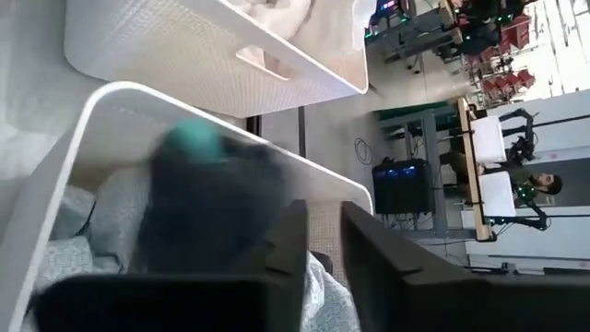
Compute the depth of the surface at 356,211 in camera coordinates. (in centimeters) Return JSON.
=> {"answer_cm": 9.3}
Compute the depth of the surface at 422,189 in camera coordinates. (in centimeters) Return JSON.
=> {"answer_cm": 270.2}
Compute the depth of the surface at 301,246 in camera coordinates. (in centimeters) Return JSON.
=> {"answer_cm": 7.6}
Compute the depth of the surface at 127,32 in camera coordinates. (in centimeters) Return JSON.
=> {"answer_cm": 25.0}
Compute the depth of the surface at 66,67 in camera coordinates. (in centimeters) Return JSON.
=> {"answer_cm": 31.9}
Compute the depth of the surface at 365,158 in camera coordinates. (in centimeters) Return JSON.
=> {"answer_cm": 296.4}
